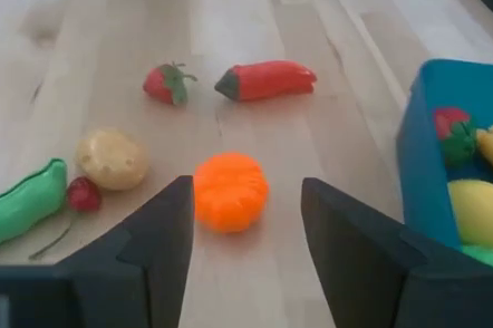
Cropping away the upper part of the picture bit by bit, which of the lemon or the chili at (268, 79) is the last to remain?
The lemon.
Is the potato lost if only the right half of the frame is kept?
Yes.
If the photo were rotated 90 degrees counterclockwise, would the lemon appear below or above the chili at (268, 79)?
Above.
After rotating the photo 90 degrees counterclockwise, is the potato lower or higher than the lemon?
Lower.
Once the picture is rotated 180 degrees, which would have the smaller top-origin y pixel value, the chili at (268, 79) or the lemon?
The lemon.
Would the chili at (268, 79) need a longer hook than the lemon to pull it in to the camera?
Yes.
